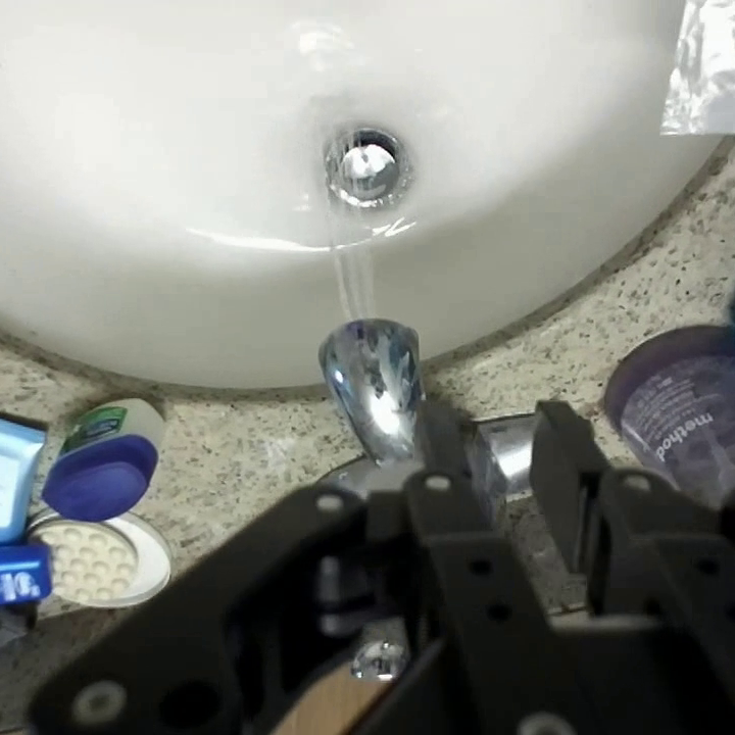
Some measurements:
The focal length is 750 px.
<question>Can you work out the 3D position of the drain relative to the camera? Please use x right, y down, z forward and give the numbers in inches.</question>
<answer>[0.4, -4.6, 17.5]</answer>
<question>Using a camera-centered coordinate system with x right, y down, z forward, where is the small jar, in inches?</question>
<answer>[-4.7, 2.1, 13.8]</answer>
